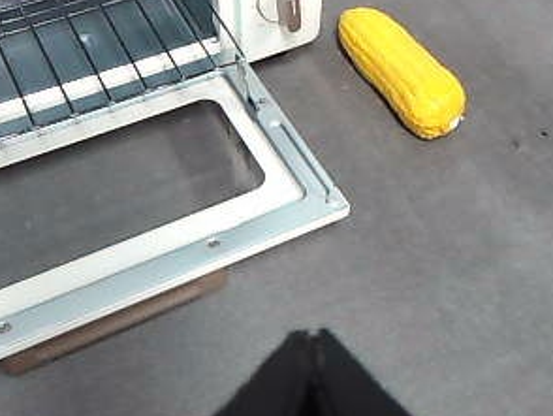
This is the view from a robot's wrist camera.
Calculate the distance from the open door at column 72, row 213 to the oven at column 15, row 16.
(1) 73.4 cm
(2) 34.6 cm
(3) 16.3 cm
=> 3
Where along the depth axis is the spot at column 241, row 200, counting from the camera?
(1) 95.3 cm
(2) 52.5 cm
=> 2
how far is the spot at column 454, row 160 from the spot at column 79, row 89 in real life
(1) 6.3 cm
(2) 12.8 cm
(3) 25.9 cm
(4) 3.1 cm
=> 3
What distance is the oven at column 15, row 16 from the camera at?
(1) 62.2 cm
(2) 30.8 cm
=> 1
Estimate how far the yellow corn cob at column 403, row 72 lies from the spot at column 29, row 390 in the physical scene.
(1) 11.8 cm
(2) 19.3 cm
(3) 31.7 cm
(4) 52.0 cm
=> 3
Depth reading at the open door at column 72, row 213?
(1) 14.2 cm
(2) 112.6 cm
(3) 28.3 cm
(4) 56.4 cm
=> 4
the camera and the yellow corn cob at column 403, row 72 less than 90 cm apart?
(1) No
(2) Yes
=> 2
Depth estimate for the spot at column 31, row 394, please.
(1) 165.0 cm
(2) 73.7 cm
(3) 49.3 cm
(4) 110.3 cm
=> 3
